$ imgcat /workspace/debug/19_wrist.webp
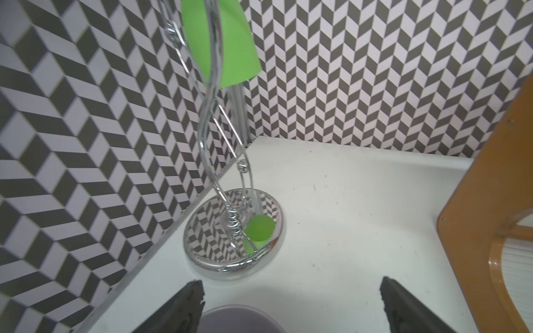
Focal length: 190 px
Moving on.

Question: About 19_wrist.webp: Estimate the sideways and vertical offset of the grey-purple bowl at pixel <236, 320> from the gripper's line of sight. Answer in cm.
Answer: left 3.9 cm / down 9.1 cm

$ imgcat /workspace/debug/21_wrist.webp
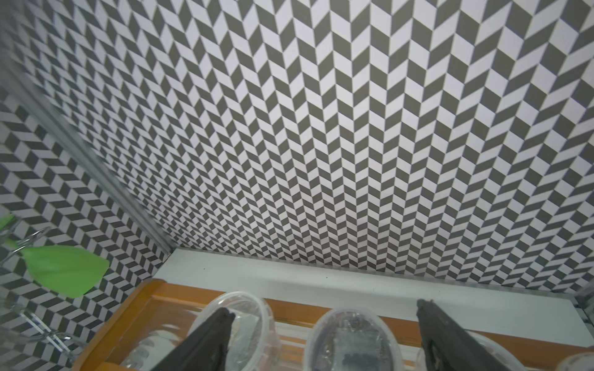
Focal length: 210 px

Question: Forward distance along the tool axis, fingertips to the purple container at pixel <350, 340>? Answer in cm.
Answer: 3.1 cm

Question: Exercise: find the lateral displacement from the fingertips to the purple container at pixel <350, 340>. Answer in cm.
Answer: right 2.7 cm

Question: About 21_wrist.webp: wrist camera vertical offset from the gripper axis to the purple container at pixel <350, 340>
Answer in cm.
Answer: down 7.5 cm

